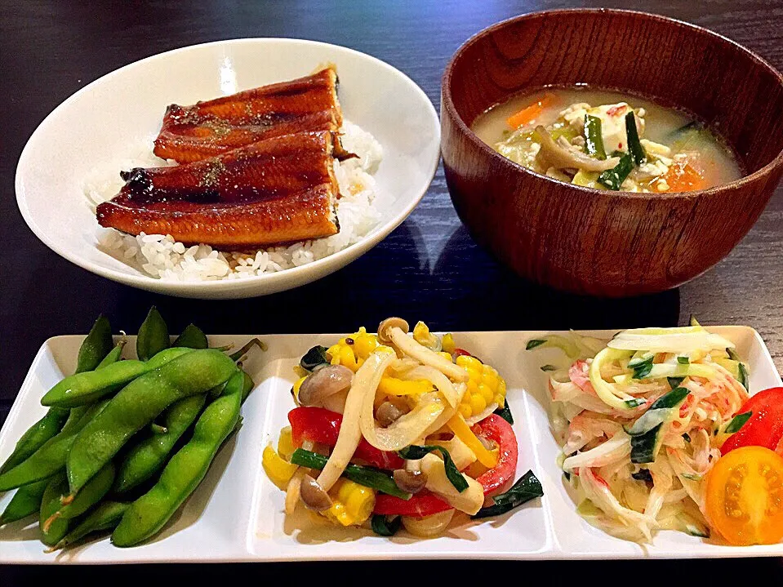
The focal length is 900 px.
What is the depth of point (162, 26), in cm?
49.1
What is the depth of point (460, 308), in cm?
32.3
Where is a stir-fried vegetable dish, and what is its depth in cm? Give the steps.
Location: (398, 435)
Edge pixels: (290, 423), (515, 447)
Apparent size = √((515 - 290)² + (447 - 423)²) = 226 px
Physical size ≈ 6.6 cm
Depth = focal length × physical size / apparent size = 900 × 6.6 / 226 = 26.3 cm
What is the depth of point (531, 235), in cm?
27.6
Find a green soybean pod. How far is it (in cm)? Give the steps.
Location: (182, 469)
Edge pixels: (125, 544), (242, 376)
Apparent size = √((242 - 125)² + (544 - 376)²) = 205 px
Physical size ≈ 5.9 cm
Depth = focal length × physical size / apparent size = 900 × 5.9 / 205 = 25.9 cm
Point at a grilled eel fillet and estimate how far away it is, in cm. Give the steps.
Location: (234, 195)
Edge pixels: (97, 213), (335, 182)
Apparent size = √((335 - 97)² + (213 - 182)²) = 240 px
Physical size ≈ 8.8 cm
Depth = focal length × physical size / apparent size = 900 × 8.8 / 240 = 33.0 cm
